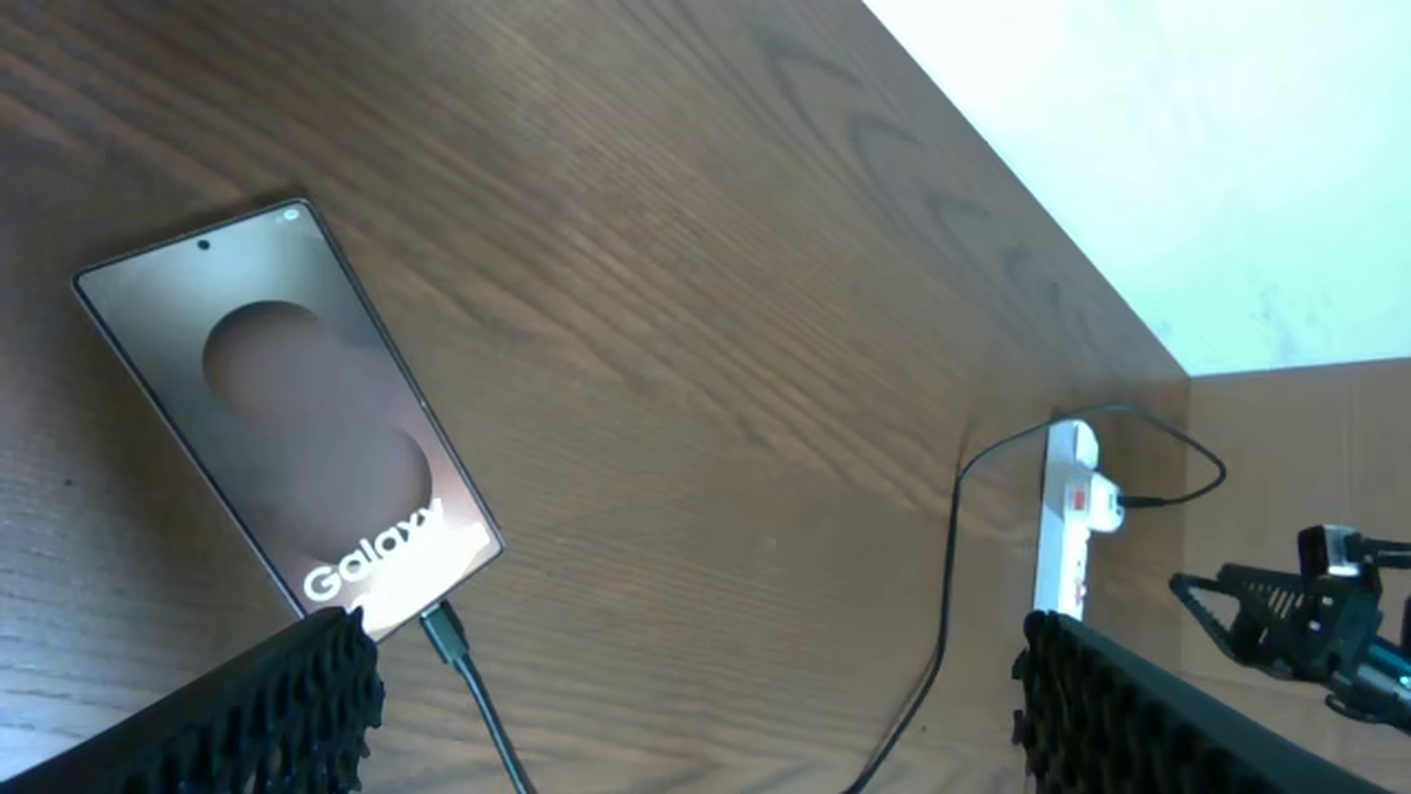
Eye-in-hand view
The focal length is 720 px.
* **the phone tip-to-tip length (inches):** 6.2
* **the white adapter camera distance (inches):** 25.6
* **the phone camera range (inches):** 9.7
